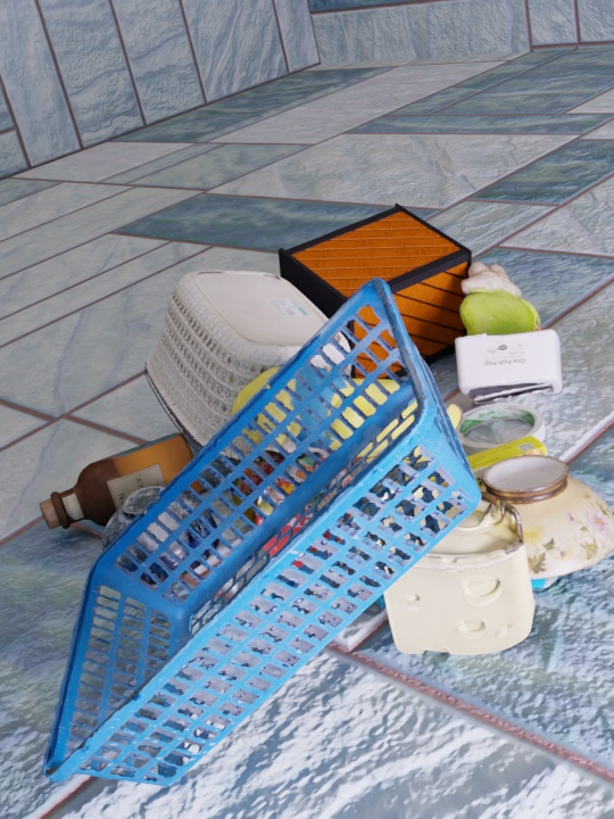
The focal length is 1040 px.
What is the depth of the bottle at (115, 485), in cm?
105.6
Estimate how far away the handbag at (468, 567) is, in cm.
77.3
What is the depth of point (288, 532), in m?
0.713
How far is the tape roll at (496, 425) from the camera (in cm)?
106.0
